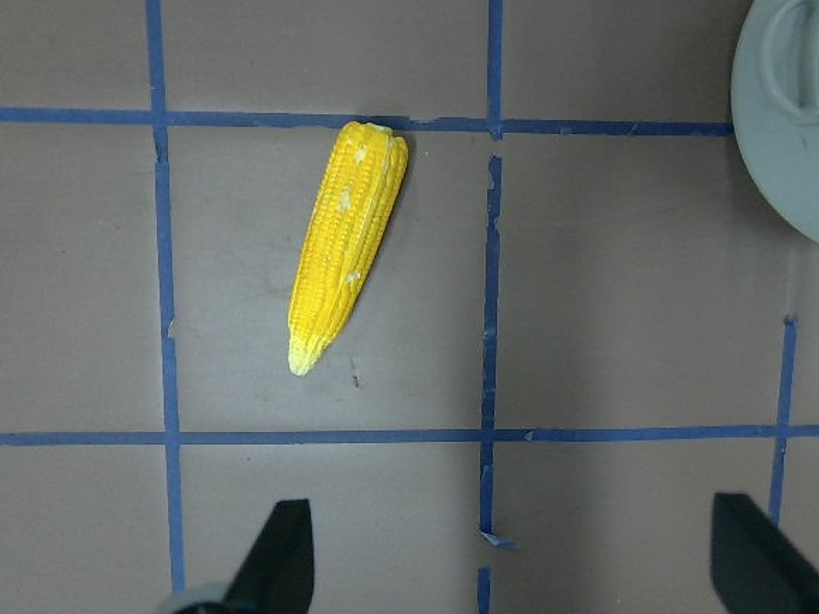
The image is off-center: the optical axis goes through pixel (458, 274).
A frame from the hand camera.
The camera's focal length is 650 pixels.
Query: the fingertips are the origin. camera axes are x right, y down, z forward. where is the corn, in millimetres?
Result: (-71, -136, 277)
